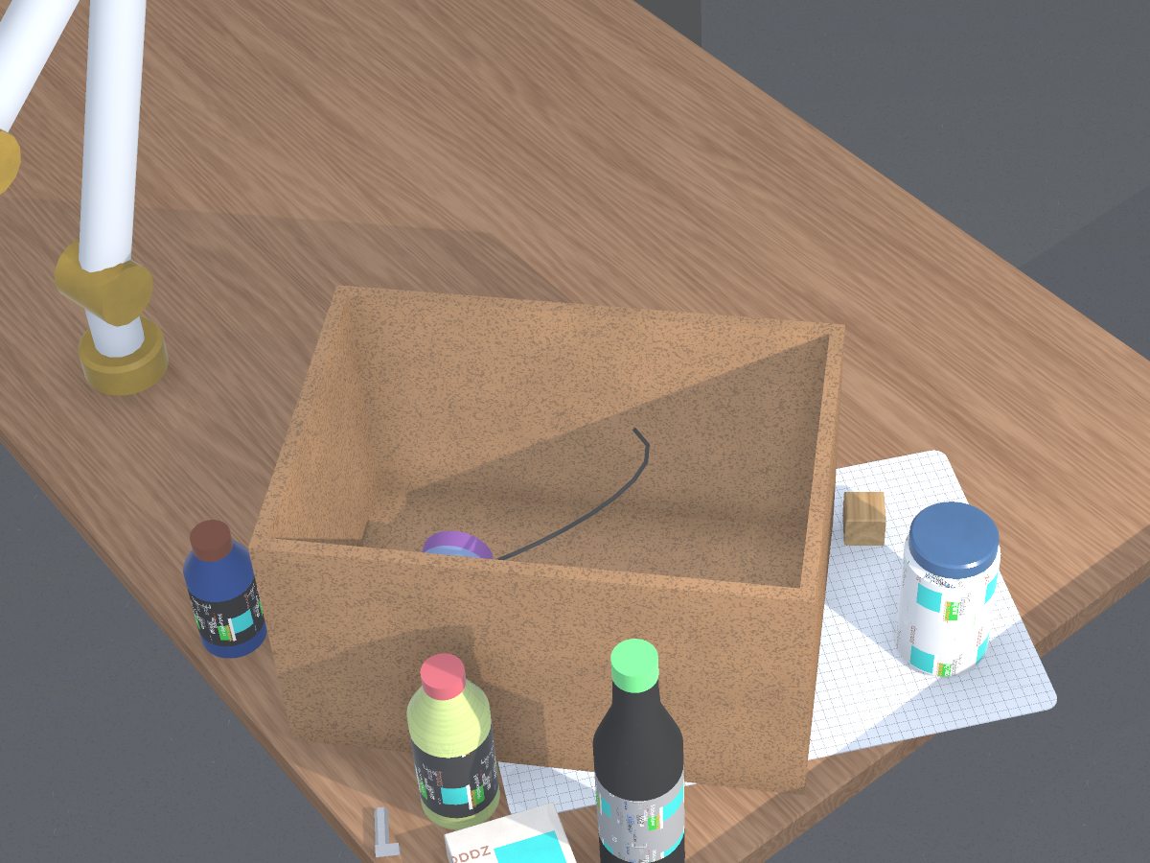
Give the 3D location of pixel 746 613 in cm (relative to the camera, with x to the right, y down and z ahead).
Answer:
(11.2, 11.9, 145.8)

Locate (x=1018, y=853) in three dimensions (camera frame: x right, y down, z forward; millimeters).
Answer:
(453, 431, 2269)

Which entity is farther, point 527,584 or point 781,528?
point 781,528

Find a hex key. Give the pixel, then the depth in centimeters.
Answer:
(383, 835), 158.2 centimeters

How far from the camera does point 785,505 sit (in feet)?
5.747

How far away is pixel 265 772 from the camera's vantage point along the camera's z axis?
2379 mm

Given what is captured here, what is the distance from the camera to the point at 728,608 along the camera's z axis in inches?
57.38

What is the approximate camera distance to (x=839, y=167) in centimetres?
207.4

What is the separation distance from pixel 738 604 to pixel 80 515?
62.9 centimetres

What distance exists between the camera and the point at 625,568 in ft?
5.732

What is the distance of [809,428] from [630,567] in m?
0.185

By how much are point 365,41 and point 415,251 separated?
1.065 ft

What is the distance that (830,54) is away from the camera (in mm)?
3192

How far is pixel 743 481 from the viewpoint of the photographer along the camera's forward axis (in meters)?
1.739

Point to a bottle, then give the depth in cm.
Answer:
(452, 745), 151.8 cm

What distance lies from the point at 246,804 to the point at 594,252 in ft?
2.459

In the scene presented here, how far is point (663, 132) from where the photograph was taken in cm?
212.0

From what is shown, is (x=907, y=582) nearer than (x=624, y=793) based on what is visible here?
No

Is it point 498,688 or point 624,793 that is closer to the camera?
point 624,793
